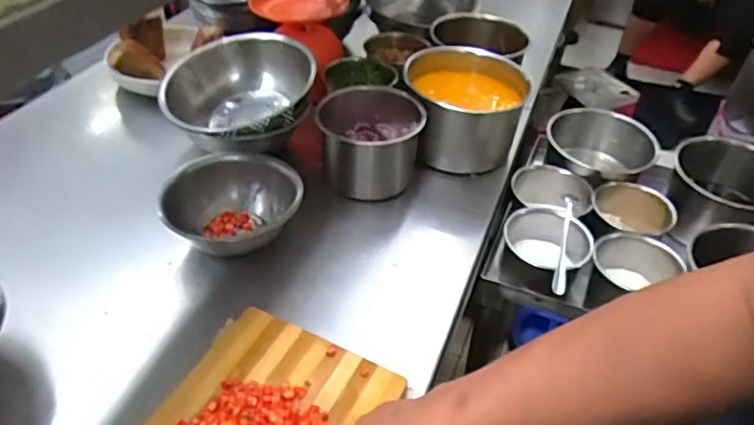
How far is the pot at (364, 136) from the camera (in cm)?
87.7
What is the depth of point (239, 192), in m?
0.714
